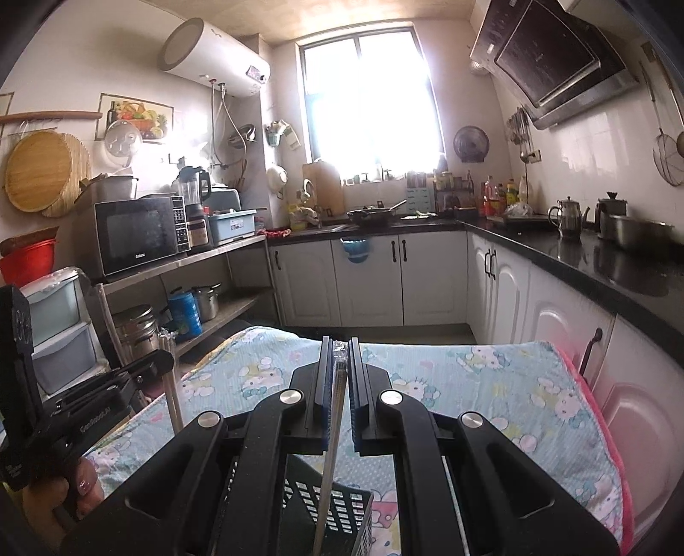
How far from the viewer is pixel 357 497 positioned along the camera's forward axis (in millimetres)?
144

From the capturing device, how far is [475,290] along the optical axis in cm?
132.1

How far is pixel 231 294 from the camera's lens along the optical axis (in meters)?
1.683

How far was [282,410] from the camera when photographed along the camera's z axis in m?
0.069

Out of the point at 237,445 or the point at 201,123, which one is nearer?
the point at 237,445

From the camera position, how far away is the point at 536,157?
1.180 m

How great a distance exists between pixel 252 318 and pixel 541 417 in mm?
1653

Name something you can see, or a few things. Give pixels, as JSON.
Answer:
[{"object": "basket", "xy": [338, 513]}]

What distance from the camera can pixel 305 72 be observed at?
75.58 inches

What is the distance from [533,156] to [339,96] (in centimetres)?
167.3

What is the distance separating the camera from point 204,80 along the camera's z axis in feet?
3.920

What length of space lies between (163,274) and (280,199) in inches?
45.00

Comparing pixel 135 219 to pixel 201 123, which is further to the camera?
pixel 201 123

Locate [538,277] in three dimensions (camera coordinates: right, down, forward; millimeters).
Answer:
(539, -12, 562)

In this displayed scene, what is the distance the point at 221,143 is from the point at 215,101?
35.0 cm

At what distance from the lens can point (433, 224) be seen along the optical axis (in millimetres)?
1428

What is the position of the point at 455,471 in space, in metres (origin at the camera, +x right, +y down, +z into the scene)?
(0.033, 0.054, 0.055)

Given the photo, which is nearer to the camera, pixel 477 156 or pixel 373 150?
pixel 477 156
